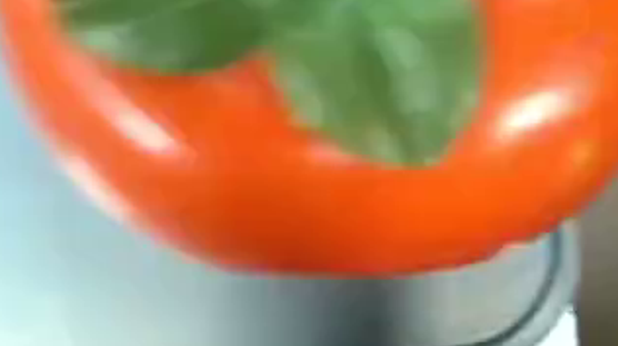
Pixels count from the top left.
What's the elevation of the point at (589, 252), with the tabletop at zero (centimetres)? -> Its height is 0.0 centimeters.
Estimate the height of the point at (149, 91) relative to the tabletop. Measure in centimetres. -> It's 10.1 centimeters up.
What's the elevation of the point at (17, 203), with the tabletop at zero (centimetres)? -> It's 3.6 centimeters up.
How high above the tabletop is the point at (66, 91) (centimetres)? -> Its height is 10.0 centimeters.
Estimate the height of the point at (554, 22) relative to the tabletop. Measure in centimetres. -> Its height is 10.3 centimeters.
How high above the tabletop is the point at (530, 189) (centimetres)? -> Its height is 9.6 centimeters.
